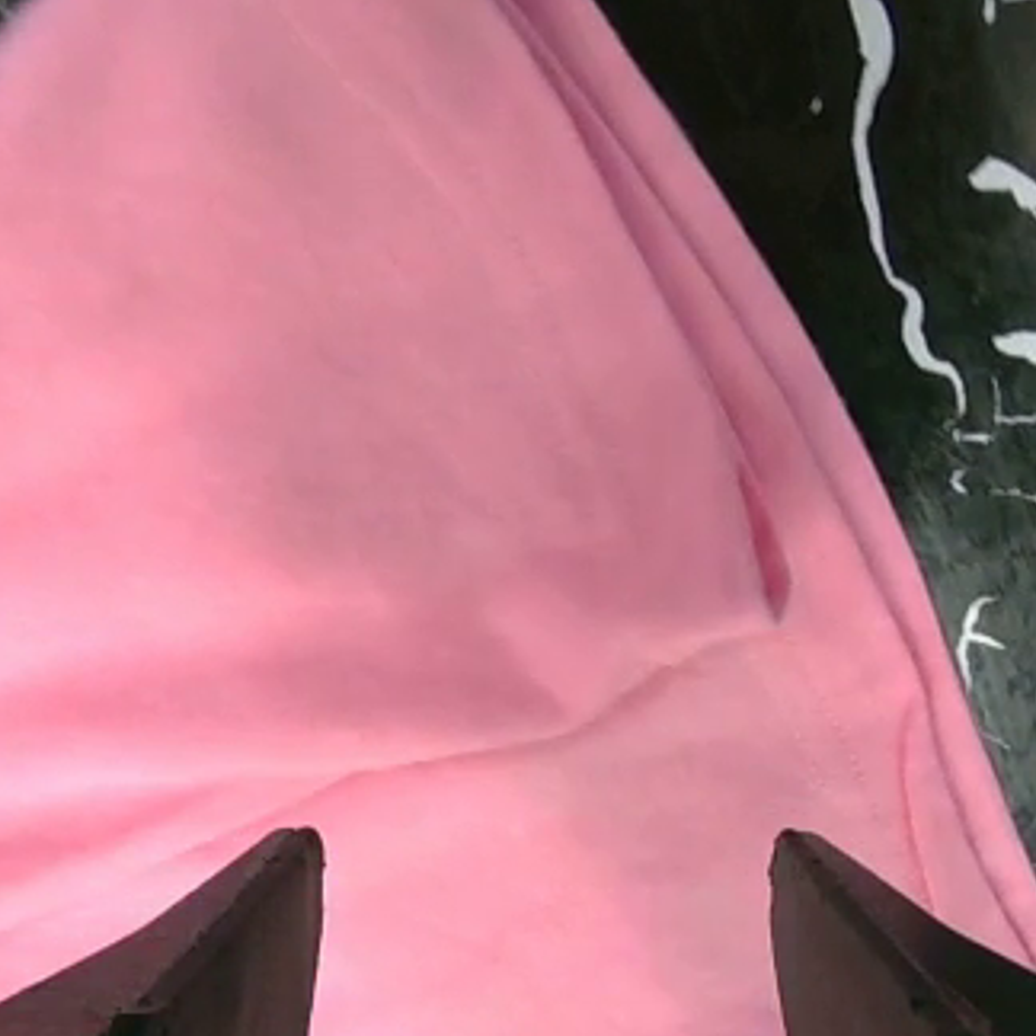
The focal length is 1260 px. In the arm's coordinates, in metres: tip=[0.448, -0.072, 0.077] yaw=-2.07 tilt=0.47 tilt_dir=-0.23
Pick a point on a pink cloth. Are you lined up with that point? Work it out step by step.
Pink cloth: pixel (298, 417)
Going straight down, the gripper lands at: (583, 708)
Error right in the image ≈ -0.044 m
Error up in the image ≈ 0.041 m
Image right, in the arm's axes = (cos(yaw), sin(yaw)) = (cos(-2.07), sin(-2.07)) = (-0.479, -0.878)
Image up, in the arm's axes = (-sin(yaw), cos(yaw)) = (0.878, -0.479)
Move = error right · image right + error up · image up = -0.044 · (-0.479, -0.878) + 0.041 · (0.878, -0.479) = (0.057, 0.019) m
Goal = tip + move = (0.448, -0.072) + (0.057, 0.019) = (0.505, -0.053) m
Distance to move = √(0.057² + 0.019²) = 0.060 m
Lined up (within 0.02 m)? 0.060 ≥ 0.02, so no
